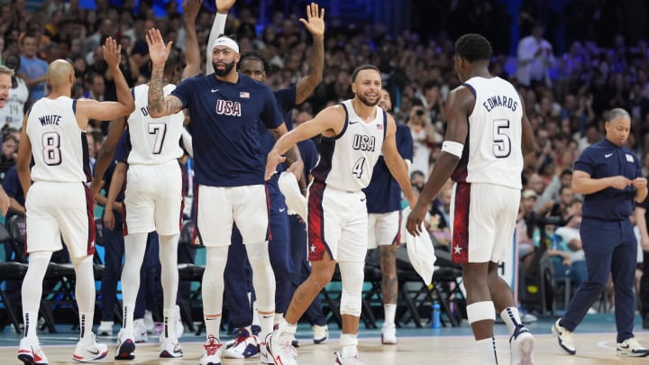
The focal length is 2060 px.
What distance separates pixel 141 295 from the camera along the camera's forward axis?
2155 centimetres

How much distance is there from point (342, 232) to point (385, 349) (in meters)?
4.08

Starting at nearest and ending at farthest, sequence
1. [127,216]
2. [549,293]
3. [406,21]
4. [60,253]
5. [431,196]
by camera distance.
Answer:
1. [431,196]
2. [127,216]
3. [60,253]
4. [549,293]
5. [406,21]

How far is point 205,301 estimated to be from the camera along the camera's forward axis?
16.8 metres

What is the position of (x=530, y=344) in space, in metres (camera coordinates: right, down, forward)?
(1.47, 1.16, 14.76)

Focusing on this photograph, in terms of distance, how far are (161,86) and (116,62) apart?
0.95 m

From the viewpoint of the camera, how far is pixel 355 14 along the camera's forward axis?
176 ft

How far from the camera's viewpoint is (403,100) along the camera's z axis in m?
37.2

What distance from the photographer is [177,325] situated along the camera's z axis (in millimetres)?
21328

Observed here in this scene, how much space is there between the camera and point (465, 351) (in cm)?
1991

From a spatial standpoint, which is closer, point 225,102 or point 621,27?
point 225,102

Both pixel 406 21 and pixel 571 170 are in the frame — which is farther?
pixel 406 21

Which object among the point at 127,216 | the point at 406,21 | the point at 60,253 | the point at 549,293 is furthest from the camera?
the point at 406,21

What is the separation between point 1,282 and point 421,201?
31.6 feet

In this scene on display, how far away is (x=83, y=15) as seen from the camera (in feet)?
115

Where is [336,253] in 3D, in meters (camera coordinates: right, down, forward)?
(0.10, 0.56, 16.20)

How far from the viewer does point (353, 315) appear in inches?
640

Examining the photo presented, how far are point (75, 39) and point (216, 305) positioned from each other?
1684cm

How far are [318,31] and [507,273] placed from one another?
11756mm

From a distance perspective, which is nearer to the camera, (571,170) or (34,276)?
(34,276)

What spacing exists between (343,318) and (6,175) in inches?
311

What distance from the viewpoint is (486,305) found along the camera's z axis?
48.0ft

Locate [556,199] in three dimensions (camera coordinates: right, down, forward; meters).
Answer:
(3.94, 0.29, 35.00)
